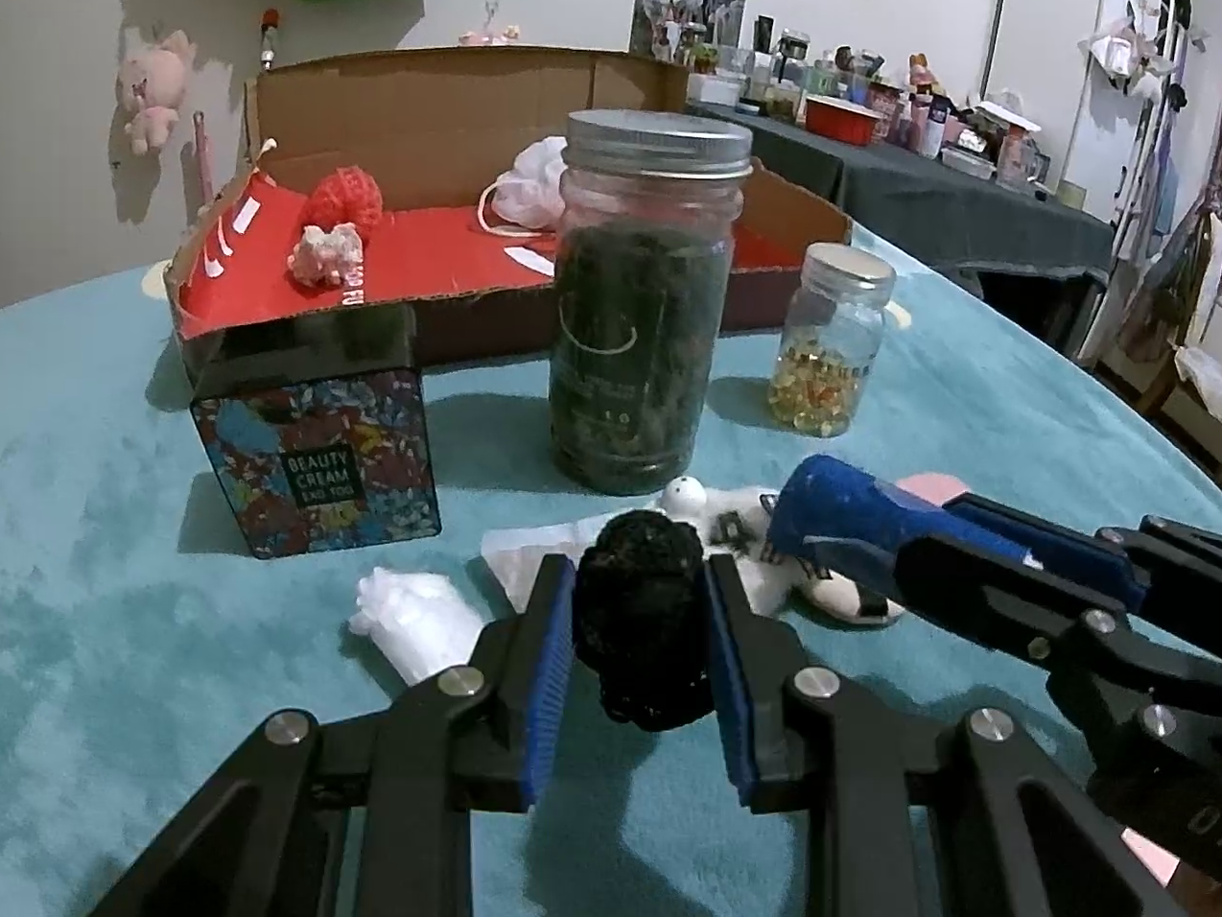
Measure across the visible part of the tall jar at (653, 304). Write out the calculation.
Actual size ≈ 5.2 cm
Endpoints: (557, 295), (722, 312)
Size in the image = √((722 - 557)² + (312 - 295)²) = 166 px
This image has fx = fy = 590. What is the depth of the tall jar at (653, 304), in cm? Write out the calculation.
Depth = focal length × actual size / size in the image = 590 × 5.2 / 166 = 18.5 cm
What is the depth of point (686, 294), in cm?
17.0
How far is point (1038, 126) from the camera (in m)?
1.34
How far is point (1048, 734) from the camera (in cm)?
13.5
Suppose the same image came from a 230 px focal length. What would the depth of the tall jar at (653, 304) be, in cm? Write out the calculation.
Depth = focal length × actual size / size in the image = 230 × 5.2 / 166 = 7.2 cm
